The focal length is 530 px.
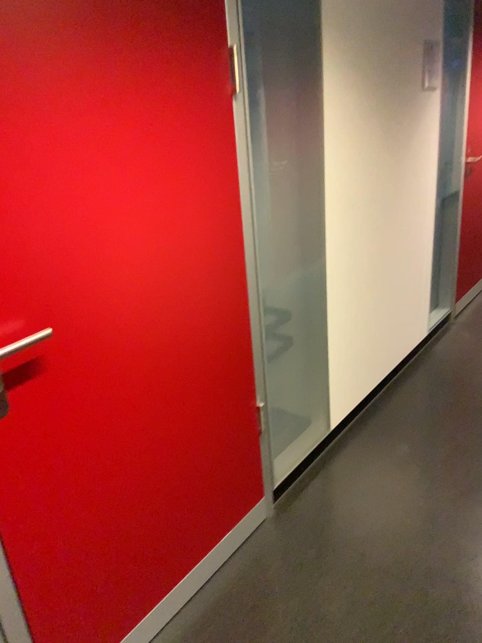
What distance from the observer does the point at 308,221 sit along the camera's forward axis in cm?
205

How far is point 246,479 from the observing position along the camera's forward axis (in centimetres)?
194

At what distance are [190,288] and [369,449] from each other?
135cm

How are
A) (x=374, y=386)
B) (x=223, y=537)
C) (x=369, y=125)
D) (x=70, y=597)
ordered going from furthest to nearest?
(x=374, y=386), (x=369, y=125), (x=223, y=537), (x=70, y=597)

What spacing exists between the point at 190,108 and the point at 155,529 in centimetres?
120

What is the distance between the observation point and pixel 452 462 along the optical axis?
7.52ft

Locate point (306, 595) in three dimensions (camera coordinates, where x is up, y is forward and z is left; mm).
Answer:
(-906, 1720, -214)

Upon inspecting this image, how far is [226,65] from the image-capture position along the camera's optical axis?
1.51m

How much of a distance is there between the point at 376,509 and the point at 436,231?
2.01 meters

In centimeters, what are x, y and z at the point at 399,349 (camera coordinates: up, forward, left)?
(-20, 303, -91)

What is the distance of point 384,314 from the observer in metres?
2.76

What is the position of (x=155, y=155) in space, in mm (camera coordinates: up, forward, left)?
(398, 1338, 212)

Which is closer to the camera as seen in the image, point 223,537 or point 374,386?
point 223,537

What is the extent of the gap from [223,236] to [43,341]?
2.18 feet

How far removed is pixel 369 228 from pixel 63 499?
1.77m

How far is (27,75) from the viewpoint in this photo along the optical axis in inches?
40.9

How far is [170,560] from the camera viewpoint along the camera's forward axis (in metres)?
1.65

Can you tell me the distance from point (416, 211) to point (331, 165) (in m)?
0.99

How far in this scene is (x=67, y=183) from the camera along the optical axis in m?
1.15

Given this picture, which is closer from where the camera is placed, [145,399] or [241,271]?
[145,399]

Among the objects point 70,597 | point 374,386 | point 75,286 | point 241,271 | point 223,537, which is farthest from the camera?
point 374,386

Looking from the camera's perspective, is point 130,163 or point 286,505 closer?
point 130,163

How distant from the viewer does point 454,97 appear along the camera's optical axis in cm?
323
